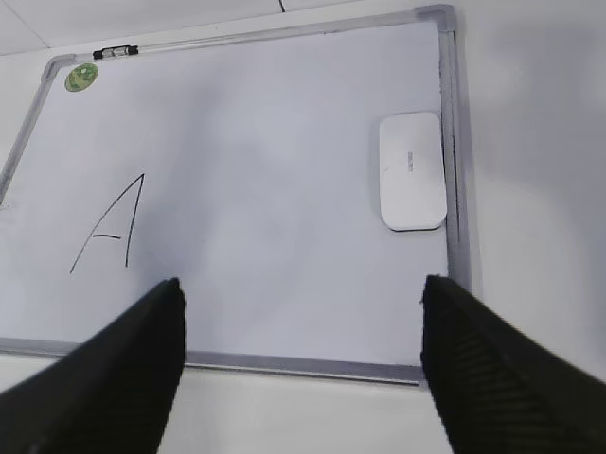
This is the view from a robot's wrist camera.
Of the surface at (75, 29) and the eraser at (413, 170), the one sitting further away is the surface at (75, 29).
With the surface at (436, 89) set to zero depth, the surface at (105, 18) sits at 16.5 cm.
From the lens, the surface at (453, 118) is about 50.5 cm away.
The camera sees the surface at (545, 83) at a depth of 50.4 cm.
Looking through the camera, the surface at (32, 174) is about 63.6 cm away.
